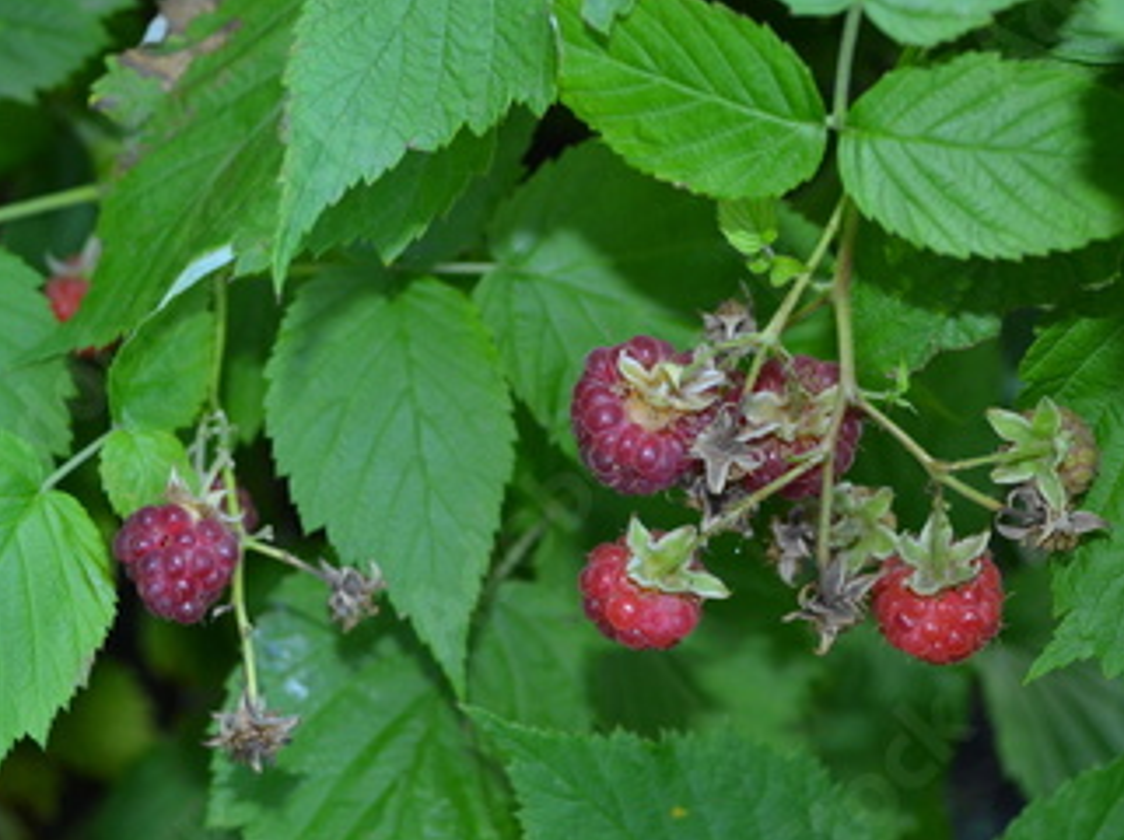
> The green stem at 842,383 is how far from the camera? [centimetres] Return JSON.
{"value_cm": 36.1}
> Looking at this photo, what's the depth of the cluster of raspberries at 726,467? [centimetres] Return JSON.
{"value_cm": 35.7}
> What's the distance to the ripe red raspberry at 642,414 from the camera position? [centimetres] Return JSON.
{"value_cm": 36.0}
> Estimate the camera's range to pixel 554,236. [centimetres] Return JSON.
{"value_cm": 42.9}
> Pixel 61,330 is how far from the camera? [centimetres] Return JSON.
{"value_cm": 41.4}
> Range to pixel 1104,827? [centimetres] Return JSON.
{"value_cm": 40.3}
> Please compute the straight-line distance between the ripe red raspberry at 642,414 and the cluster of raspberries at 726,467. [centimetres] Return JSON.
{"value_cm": 1.3}
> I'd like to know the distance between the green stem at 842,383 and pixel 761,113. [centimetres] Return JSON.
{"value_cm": 3.6}
